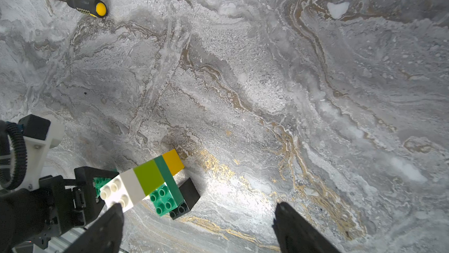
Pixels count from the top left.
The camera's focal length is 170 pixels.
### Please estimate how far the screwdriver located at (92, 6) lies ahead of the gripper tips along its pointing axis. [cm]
27.2 centimetres

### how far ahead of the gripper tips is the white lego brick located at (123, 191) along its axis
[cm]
5.7 centimetres

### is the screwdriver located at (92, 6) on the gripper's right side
no

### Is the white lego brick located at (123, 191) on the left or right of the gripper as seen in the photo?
left

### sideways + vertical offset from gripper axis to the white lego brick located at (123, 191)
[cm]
left 7.7 centimetres, then down 5.1 centimetres

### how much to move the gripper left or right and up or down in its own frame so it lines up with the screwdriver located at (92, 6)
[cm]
left 18.6 centimetres, then up 10.6 centimetres

